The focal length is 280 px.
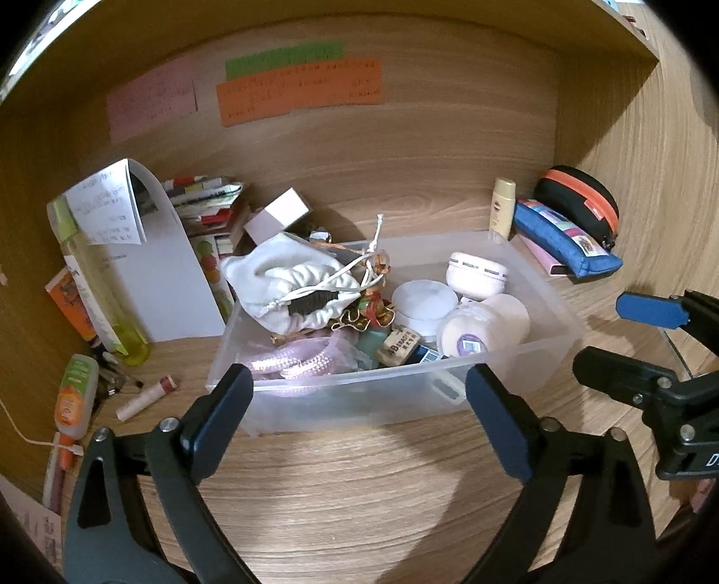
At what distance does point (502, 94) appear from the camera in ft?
0.967

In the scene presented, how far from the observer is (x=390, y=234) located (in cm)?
40.4

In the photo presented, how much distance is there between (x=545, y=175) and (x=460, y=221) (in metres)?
0.169

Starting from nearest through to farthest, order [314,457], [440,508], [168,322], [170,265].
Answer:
[440,508] < [314,457] < [170,265] < [168,322]

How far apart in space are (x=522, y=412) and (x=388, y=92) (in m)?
0.364

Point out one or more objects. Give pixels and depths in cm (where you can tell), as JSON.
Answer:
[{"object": "tall bottle", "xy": [96, 287]}, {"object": "eraser", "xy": [397, 343], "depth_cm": 22.8}, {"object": "orange tube", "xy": [74, 397]}, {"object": "white drawstring pouch", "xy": [292, 287], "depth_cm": 17.5}, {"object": "clear plastic bin", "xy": [557, 310]}, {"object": "round white jar", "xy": [476, 276], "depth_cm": 23.1}]

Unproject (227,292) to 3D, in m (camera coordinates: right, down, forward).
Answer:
(-0.147, 0.000, 0.282)

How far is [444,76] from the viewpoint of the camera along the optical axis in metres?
0.277

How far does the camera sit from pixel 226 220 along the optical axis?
24.6cm

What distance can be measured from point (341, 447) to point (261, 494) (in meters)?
0.071

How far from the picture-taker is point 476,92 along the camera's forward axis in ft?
0.962

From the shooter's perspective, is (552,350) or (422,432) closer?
(552,350)

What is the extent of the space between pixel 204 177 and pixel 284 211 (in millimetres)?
123

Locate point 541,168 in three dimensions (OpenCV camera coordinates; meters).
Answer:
(0.316, -0.217, 0.372)

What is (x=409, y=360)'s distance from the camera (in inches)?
8.96

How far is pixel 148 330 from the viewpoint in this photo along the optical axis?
0.883ft

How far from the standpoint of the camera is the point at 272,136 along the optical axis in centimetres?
29.5

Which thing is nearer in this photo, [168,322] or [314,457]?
[314,457]
